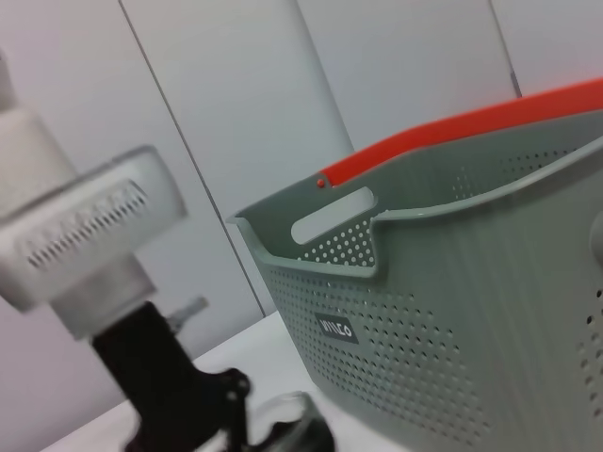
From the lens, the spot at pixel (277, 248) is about 58.5 centimetres away.
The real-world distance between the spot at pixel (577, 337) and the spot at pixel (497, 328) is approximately 4.2 centimetres.
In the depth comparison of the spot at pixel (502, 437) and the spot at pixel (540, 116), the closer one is the spot at pixel (502, 437).
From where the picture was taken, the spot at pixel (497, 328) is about 29.2 centimetres away.
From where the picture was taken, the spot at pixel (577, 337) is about 29.5 centimetres away.
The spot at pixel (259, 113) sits 84.7 centimetres from the camera.
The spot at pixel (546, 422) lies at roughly 30.3 centimetres from the camera.
